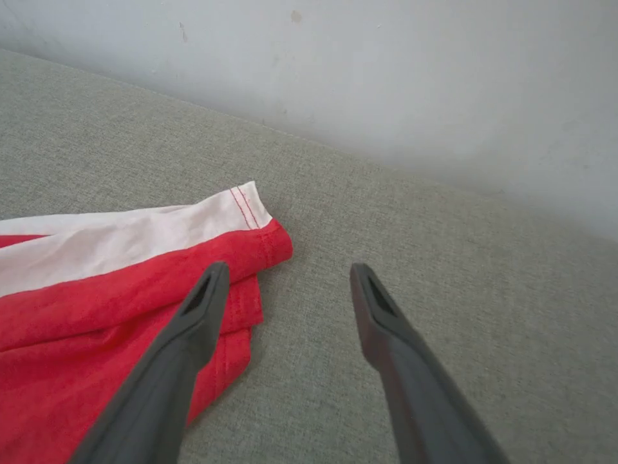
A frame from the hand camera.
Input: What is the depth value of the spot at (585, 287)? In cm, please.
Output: 21.1 cm
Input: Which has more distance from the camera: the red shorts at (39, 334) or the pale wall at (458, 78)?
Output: the pale wall
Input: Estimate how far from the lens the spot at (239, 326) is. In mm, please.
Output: 167 mm
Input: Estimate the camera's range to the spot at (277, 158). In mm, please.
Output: 263 mm
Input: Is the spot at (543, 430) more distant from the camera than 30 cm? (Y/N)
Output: N
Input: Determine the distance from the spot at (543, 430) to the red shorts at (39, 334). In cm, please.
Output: 26.0 cm
